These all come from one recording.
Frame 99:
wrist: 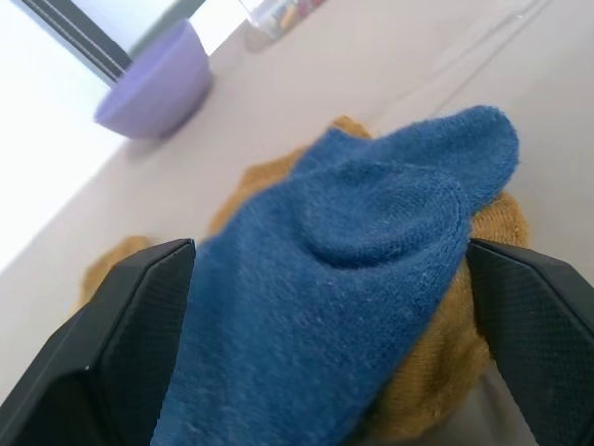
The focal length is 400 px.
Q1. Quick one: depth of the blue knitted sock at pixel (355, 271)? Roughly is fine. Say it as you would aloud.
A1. Nine centimetres

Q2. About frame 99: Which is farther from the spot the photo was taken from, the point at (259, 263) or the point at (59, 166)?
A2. The point at (59, 166)

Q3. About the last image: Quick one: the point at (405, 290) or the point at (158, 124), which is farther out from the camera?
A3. The point at (158, 124)

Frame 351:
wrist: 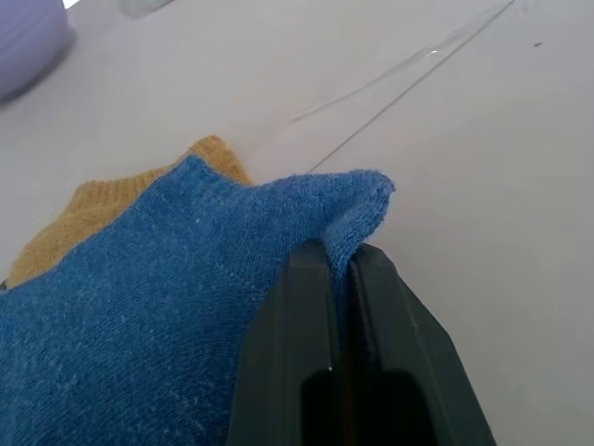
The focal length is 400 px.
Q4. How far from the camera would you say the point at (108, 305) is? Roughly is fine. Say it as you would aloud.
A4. Eleven centimetres

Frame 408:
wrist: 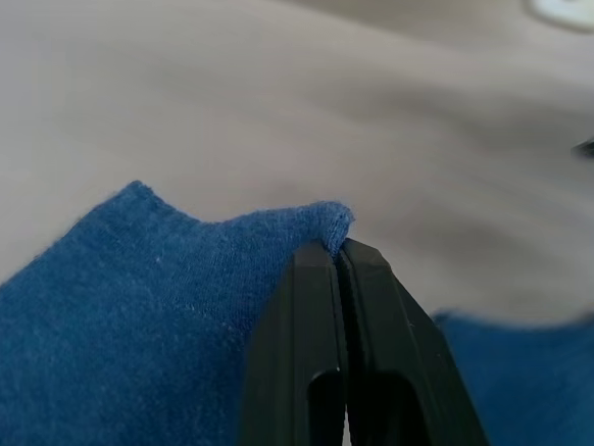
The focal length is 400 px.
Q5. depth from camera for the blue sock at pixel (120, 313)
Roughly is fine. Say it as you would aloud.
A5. Ten centimetres

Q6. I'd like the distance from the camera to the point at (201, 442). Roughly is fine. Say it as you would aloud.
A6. Nine centimetres

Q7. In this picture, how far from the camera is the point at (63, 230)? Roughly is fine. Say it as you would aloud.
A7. Eleven centimetres

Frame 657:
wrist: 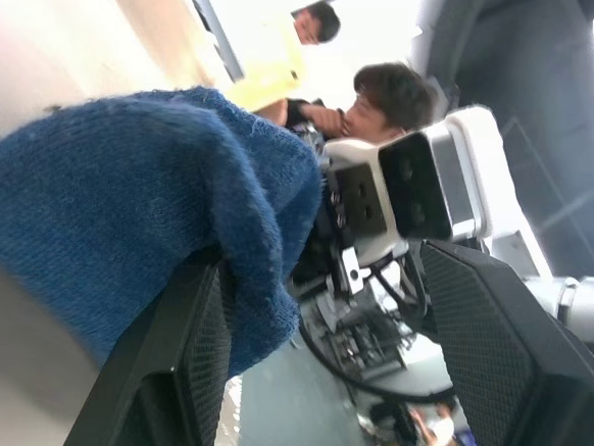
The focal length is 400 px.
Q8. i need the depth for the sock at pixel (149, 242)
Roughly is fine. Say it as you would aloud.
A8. Nine centimetres

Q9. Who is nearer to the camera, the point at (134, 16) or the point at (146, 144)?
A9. The point at (146, 144)

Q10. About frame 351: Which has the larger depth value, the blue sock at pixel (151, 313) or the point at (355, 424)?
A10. The blue sock at pixel (151, 313)

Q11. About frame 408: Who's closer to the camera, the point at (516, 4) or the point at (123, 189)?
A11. The point at (123, 189)

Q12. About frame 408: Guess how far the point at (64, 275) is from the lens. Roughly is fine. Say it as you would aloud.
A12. Eleven centimetres

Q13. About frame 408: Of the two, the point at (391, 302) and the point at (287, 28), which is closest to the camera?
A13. The point at (391, 302)

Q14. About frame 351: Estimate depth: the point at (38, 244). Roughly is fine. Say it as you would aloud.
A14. Fourteen centimetres

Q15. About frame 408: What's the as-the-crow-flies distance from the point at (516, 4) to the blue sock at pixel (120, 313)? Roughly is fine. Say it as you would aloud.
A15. Twenty-six centimetres

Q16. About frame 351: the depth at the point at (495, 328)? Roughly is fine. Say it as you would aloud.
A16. Eight centimetres

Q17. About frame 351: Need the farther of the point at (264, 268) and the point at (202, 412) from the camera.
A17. The point at (264, 268)

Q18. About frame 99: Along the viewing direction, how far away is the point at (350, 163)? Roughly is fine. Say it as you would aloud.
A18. Twelve centimetres

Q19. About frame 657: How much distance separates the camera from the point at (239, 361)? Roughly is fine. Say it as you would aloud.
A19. Eleven centimetres

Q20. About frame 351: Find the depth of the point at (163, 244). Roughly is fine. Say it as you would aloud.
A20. Twelve centimetres

